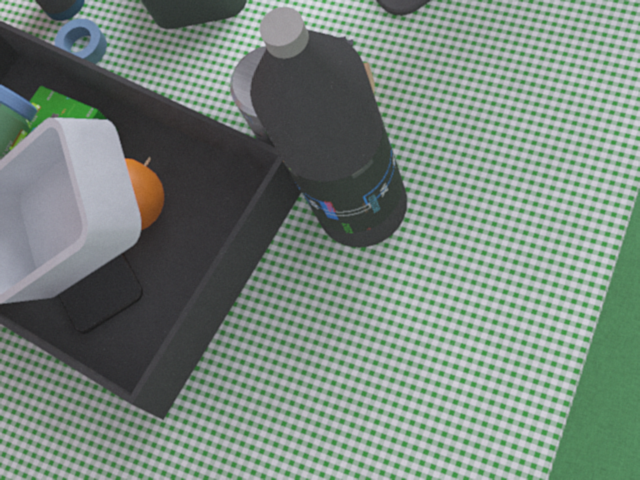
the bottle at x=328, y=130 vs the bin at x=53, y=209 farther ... The bin
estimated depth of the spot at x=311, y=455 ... 85.6 cm
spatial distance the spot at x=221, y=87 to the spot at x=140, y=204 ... 17.1 cm
